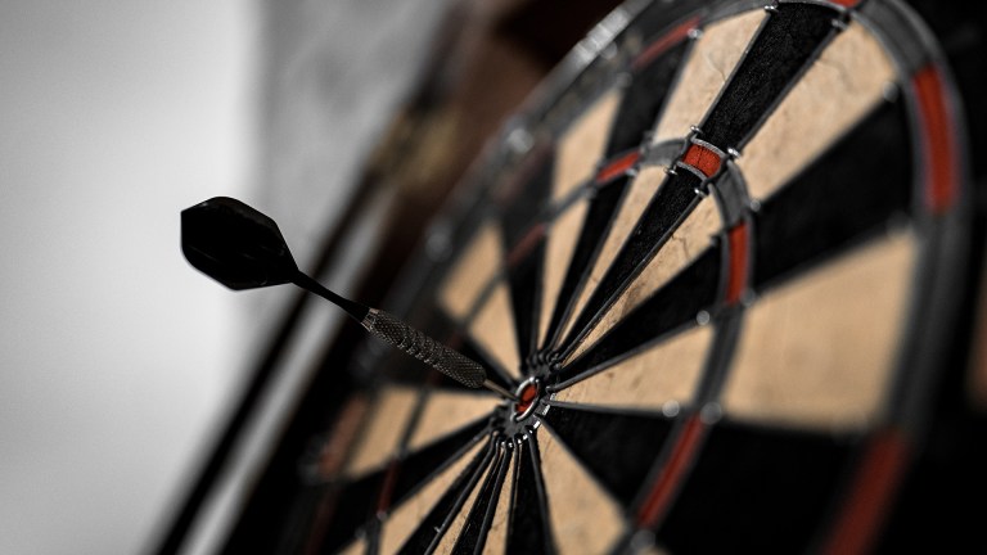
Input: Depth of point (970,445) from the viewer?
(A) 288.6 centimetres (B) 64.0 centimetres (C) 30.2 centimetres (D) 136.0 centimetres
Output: C
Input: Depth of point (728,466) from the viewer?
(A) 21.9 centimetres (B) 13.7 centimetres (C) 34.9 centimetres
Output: C
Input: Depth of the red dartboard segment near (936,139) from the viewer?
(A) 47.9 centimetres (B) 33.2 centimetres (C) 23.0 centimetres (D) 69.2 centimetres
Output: B
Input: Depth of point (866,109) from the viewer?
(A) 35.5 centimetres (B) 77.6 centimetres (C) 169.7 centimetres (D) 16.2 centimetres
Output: A
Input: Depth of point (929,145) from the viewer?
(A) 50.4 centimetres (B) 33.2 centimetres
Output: B
